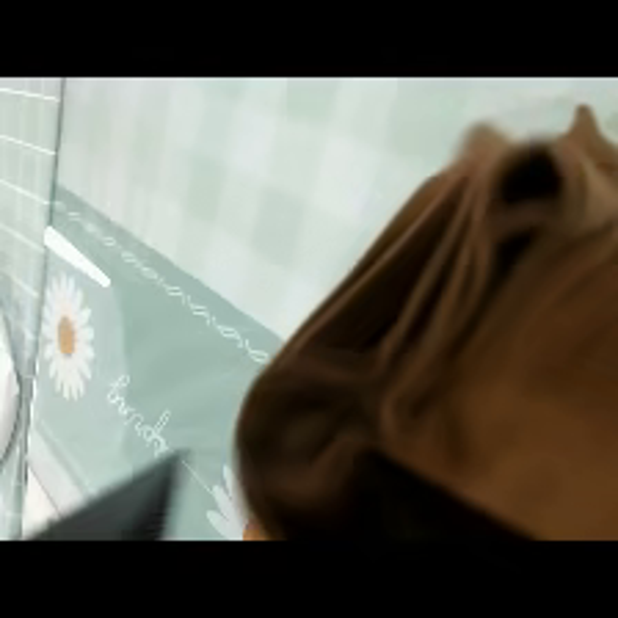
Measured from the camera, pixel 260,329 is 37.5 centimetres away.
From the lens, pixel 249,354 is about 38.6 centimetres away.
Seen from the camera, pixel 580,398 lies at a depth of 22.3 centimetres.
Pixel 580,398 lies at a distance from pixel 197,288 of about 26.0 centimetres.
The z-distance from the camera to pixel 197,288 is 42.2 centimetres.
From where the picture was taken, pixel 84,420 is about 59.6 centimetres away.
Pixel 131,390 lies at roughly 51.3 centimetres from the camera.
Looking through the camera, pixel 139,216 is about 47.4 centimetres away.
